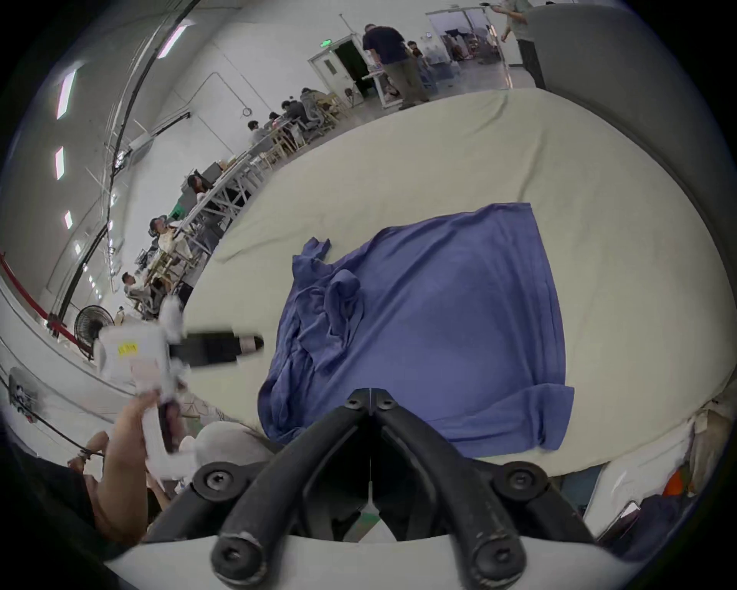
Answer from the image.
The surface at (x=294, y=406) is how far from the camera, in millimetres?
290
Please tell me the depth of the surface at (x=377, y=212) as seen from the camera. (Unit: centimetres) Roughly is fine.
47
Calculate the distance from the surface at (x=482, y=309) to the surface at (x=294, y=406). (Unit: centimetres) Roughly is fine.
30
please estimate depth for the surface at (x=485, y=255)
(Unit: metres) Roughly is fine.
0.29
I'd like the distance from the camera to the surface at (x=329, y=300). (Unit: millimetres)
340
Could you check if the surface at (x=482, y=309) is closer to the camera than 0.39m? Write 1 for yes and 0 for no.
1
